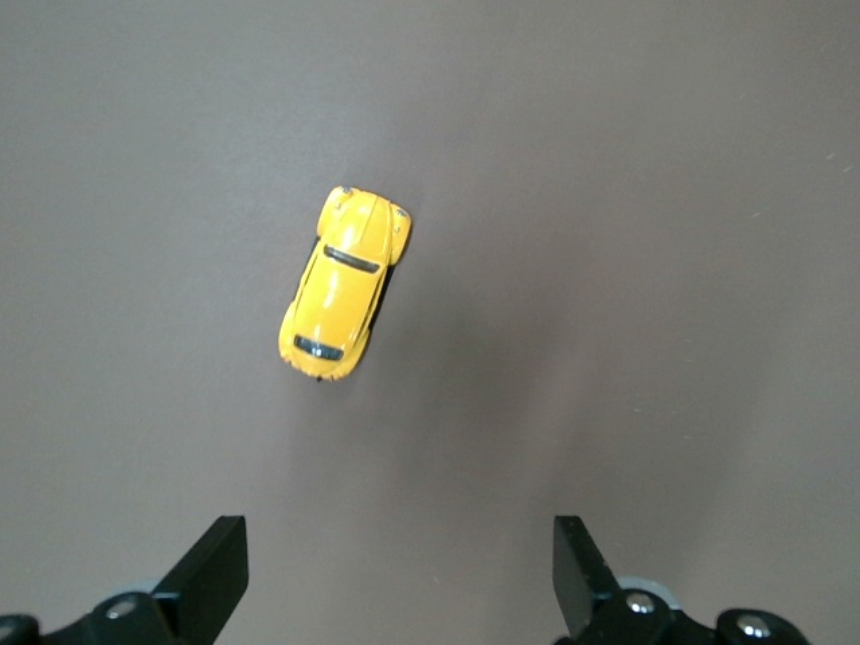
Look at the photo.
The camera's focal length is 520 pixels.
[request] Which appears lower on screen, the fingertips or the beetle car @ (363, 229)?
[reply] the fingertips
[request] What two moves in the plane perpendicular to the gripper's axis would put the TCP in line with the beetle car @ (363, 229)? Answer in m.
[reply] left: 0.026; up: 0.104
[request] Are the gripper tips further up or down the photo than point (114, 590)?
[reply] up
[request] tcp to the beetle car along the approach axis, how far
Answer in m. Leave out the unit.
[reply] 0.115
